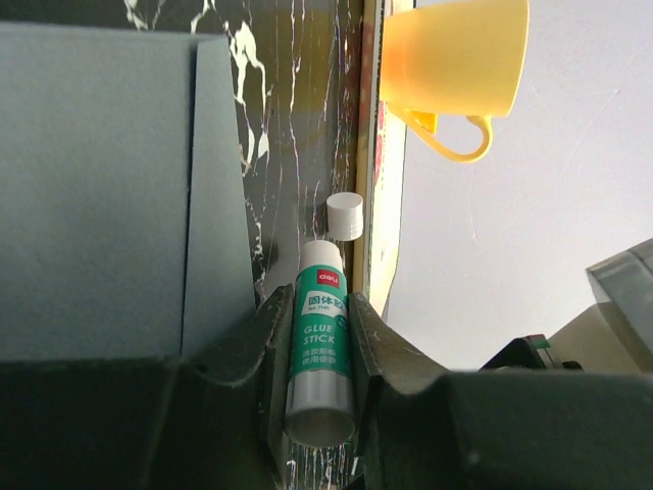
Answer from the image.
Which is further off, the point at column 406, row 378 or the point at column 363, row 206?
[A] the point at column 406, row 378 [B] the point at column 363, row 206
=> [B]
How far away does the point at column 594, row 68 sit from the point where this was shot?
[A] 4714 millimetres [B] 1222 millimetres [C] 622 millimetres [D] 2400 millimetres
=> [C]
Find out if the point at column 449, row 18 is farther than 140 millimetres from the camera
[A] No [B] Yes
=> [B]
